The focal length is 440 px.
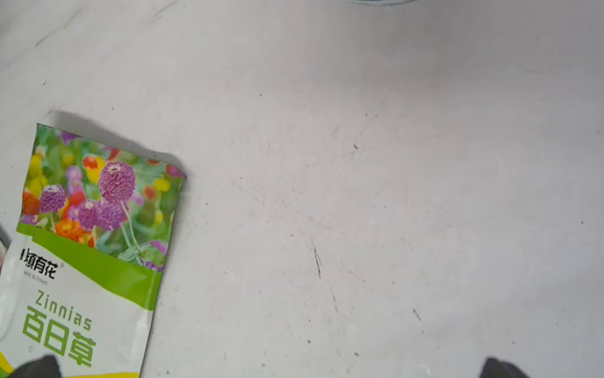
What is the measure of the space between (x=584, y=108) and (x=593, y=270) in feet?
0.216

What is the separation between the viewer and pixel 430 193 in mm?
223

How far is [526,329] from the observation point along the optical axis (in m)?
0.209

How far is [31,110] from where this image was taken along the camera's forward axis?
0.307m

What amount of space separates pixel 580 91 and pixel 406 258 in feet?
0.348

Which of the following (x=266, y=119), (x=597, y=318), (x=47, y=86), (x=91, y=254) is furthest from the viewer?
(x=47, y=86)

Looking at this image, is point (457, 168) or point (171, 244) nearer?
point (457, 168)

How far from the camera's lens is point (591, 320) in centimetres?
20.2

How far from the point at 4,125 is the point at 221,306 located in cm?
21.5

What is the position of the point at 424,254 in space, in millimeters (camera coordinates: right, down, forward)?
(58, 28, 223)

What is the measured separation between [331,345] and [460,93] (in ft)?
0.438

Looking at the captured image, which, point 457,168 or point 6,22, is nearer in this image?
point 457,168

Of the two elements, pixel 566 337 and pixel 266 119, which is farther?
pixel 266 119

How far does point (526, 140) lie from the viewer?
211mm

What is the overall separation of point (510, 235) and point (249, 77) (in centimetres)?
15.6

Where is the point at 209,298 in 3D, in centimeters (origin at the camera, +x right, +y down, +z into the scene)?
(-5.4, 5.7, 25.6)

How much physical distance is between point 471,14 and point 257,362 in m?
0.201

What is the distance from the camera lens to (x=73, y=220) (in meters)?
0.280

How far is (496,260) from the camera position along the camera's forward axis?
21.3 cm

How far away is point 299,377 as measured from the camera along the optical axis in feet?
0.782

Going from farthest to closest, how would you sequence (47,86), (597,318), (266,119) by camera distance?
(47,86) → (266,119) → (597,318)

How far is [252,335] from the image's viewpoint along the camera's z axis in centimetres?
24.7

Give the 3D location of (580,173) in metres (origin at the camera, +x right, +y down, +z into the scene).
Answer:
(0.122, -0.008, 0.205)
